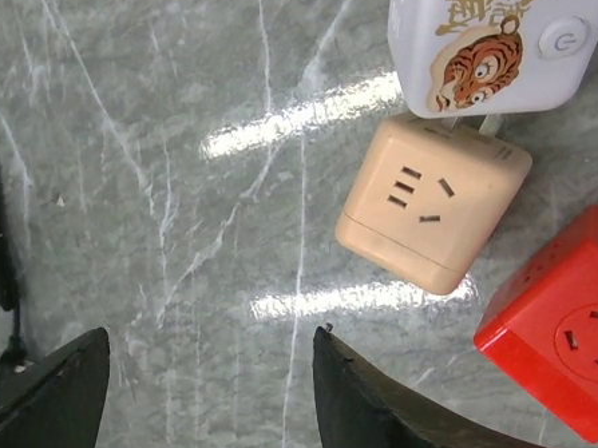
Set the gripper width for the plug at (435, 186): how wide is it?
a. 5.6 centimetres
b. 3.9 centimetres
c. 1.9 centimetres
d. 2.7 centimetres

a

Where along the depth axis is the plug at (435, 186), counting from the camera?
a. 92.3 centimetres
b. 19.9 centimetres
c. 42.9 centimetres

b

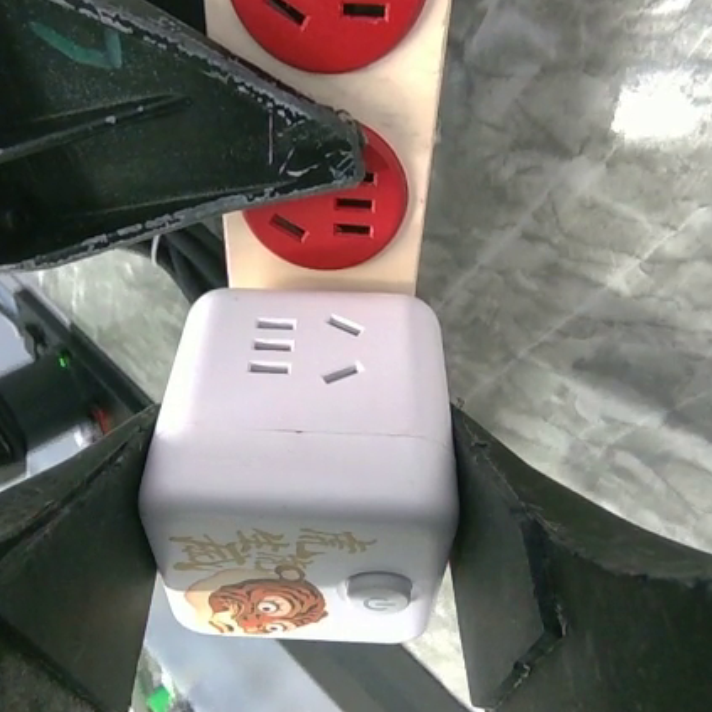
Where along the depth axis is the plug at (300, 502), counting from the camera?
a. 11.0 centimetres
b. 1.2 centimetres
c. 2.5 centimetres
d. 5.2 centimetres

a

